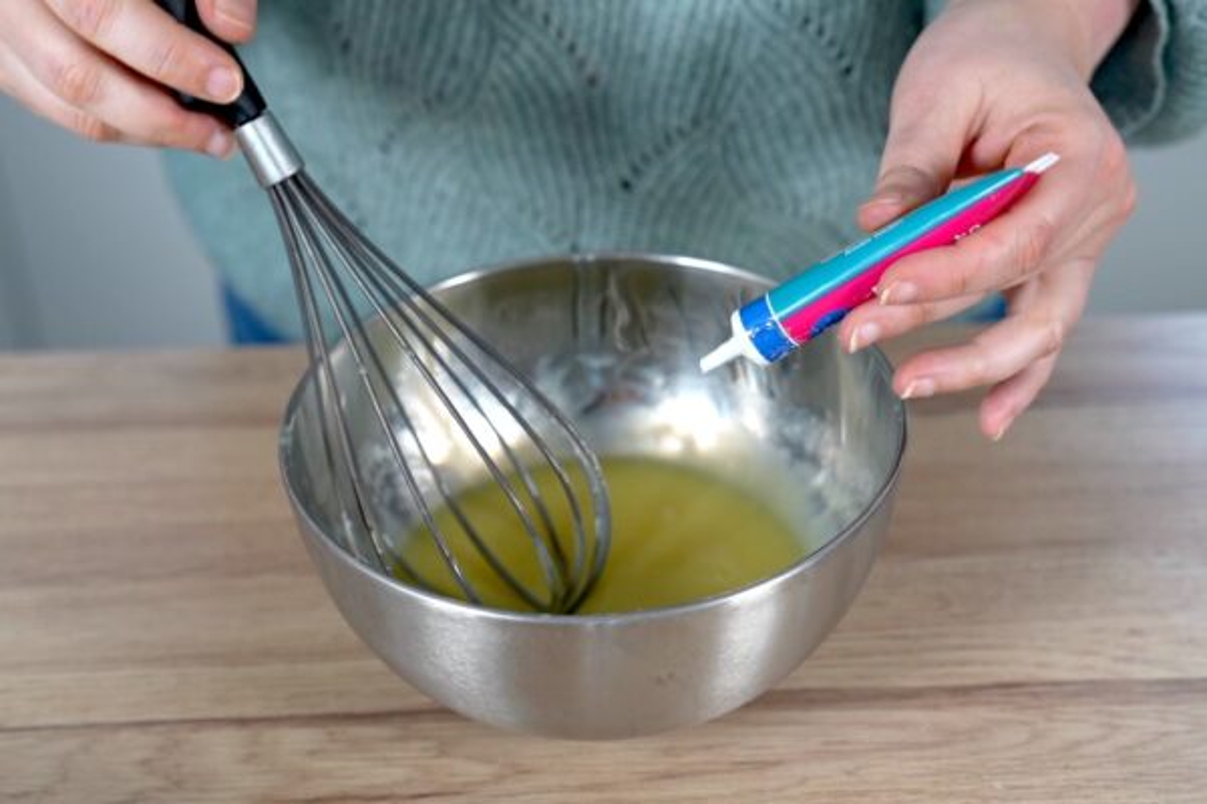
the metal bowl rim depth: 61.3 centimetres
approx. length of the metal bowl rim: 17.7 centimetres
